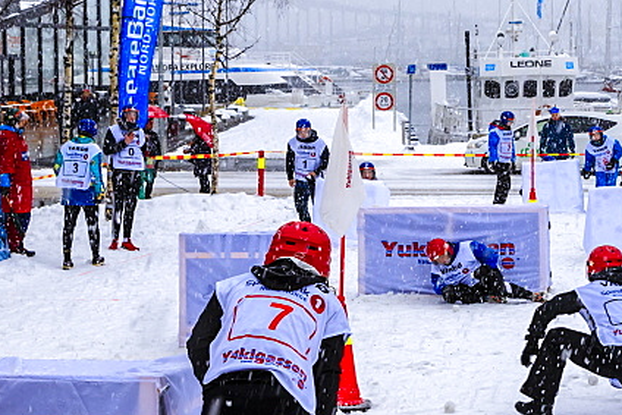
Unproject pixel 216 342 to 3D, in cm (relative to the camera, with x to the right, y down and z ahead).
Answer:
(-36, 51, 487)

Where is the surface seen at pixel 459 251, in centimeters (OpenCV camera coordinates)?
(158, 47, 1339)

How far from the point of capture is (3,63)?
43721 millimetres

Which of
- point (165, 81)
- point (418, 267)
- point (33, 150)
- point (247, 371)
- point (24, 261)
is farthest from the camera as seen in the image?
point (165, 81)

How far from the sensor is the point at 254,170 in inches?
1304

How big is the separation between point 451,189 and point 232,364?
22.2 m

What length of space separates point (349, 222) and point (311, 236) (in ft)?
18.3

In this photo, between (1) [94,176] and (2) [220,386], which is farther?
(1) [94,176]

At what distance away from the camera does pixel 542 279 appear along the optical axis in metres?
13.8

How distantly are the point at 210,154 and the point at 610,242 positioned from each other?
9257mm

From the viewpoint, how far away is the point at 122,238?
18.5m

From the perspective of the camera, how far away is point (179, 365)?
5076mm

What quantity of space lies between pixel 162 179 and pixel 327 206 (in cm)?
1871

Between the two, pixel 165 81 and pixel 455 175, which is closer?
pixel 455 175

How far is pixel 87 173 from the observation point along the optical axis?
15.7m

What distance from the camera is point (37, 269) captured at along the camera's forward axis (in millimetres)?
16170

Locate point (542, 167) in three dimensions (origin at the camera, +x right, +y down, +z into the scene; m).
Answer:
(3.90, -0.67, 21.24)

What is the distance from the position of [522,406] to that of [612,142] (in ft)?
42.2

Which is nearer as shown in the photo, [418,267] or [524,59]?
[418,267]

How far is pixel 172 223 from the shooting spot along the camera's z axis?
20207 mm

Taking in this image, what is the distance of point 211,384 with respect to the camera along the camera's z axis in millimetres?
4834

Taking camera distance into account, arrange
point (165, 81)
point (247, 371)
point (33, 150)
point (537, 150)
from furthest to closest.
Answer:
point (165, 81)
point (33, 150)
point (537, 150)
point (247, 371)

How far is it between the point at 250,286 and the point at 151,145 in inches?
709
